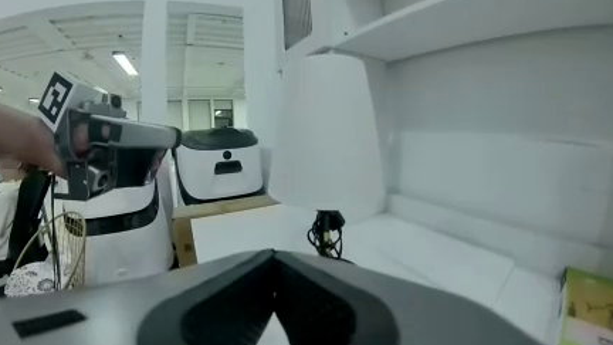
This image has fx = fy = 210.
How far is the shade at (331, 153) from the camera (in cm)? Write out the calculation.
Actual size ~ 17.3 cm
Opposite edges: (324, 209), (345, 56)
Size in pixels = sqrt((345 - 324)**2 + (209 - 56)**2) = 154 px
Distance = focal length * actual size / size in pixels = 210 * 17.3 / 154 = 23.6 cm
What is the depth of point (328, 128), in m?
0.230
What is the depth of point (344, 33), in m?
0.527
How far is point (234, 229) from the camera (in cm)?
61.1
